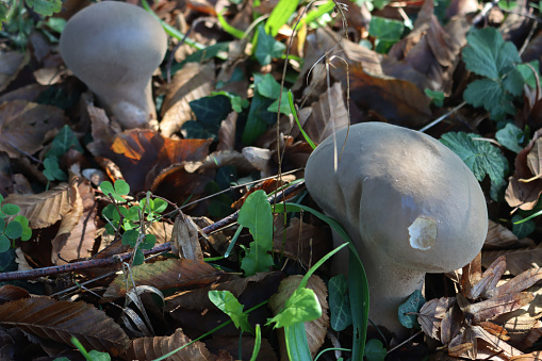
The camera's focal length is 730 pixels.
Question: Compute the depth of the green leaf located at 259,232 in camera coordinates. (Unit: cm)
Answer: 36.1 centimetres.

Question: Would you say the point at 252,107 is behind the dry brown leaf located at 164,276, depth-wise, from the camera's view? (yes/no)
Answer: Yes.

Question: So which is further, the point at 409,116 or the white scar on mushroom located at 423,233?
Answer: The point at 409,116.

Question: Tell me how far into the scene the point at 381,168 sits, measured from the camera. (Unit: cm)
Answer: 32.3 centimetres.

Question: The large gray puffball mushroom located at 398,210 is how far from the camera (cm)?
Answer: 31.5 centimetres.

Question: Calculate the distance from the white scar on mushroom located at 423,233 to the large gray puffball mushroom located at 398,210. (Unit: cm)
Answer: 1.5 centimetres.

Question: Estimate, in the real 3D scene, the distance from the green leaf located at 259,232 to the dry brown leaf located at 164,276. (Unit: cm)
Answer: 5.1 centimetres.

